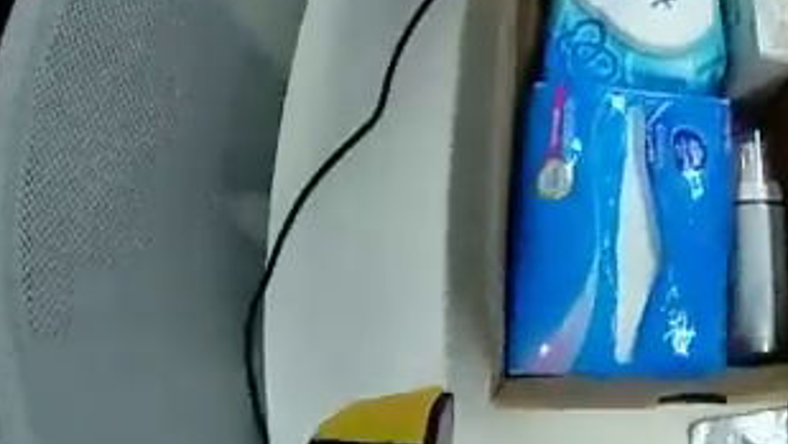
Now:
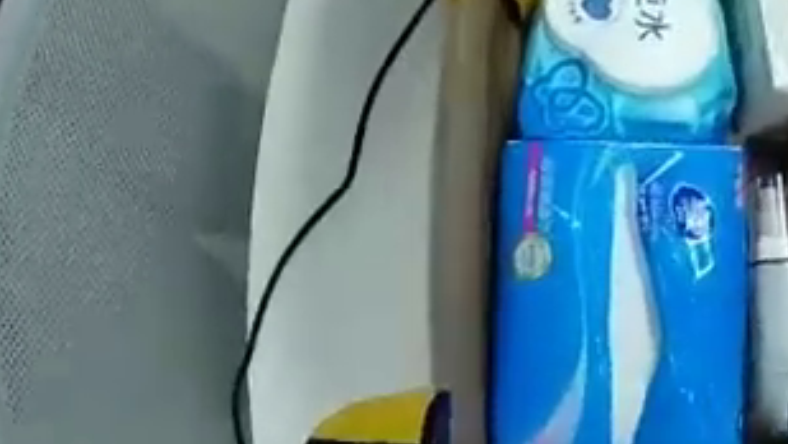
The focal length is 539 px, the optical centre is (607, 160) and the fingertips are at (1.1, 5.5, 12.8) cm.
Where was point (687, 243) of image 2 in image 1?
[684, 175]
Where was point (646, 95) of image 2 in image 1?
[654, 54]
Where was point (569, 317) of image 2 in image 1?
[584, 232]
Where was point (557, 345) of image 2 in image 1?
[571, 257]
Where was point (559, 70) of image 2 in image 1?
[582, 27]
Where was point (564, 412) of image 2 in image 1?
[576, 315]
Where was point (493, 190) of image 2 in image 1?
[519, 122]
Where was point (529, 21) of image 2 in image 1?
out of view
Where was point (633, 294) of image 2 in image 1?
[637, 215]
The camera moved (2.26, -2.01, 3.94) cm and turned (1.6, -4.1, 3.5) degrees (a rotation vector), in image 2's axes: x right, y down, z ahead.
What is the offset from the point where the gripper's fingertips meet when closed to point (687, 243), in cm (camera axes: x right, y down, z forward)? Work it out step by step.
Match in image 1: (684, 175)
Lens distortion: small
With the camera's turn undone = (684, 175) rotated by (-1.6, 4.1, -3.5) degrees = (725, 184)
Shift in y = 184 − 243 = -59 px
Pixels from centre = 184 − 160 = 24 px
Depth = (focal length × move down − pixels from centre × move ahead) ÷ shift = (539 × (-2.01) − 24 × 3.94) ÷ (-59) = (-1083.39 − 94.56) ÷ (-59) = -1177.95 ÷ (-59) = 20.0 cm
Right of the camera = (x − centre x) × depth ÷ focal length = (687 − 607) × 20.0 ÷ 539 = 3.0 cm
Down from the camera = (y − centre y) × depth ÷ focal length = (243 − 160) × 20.0 ÷ 539 = 3.1 cm
Offset = (right, down, depth) − fingertips = (3.0, 3.1, 20.0) − (1.1, 5.5, 12.8) = (1.9, -2.4, 7.2) cm
Between the fingers? no
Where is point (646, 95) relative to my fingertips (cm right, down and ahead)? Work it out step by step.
Match in image 1: (654, 54)
Lens distortion: small
With the camera's turn undone = (654, 54) rotated by (-1.6, 4.1, -3.5) degrees = (687, 65)
Shift in x = 687 − 646 = 41 px
Pixels from centre = 687 − 607 = 80 px
Depth = (focal length × move right − pixels from centre × move ahead) ÷ shift = (539 × 2.26 − 80 × 3.94) ÷ 41 = (1218.14 − 315.2) ÷ 41 = 902.94 ÷ 41 = 22.0 cm
Right of the camera = (x − centre x) × depth ÷ focal length = (646 − 607) × 22.0 ÷ 539 = 1.6 cm
Down from the camera = (y − centre y) × depth ÷ focal length = (95 − 160) × 22.0 ÷ 539 = -2.7 cm
Offset = (right, down, depth) − fingertips = (1.6, -2.7, 22.0) − (1.1, 5.5, 12.8) = (0.5, -8.2, 9.2) cm
Between the fingers? no
